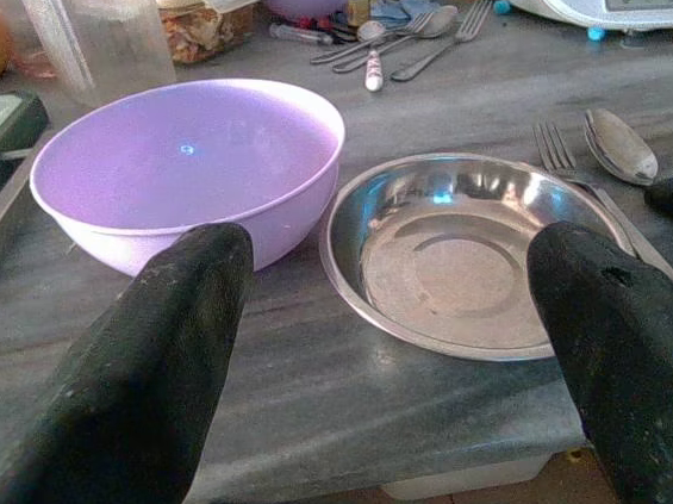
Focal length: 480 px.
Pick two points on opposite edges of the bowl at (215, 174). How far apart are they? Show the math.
Real size ≈ 12.8 cm
Endpoints: (30, 183), (337, 169)
Size in pixels = √((337 - 30)² + (183 - 169)²) = 307 px
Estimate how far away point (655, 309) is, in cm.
6.6
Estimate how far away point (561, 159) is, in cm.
31.5
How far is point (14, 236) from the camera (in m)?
0.265
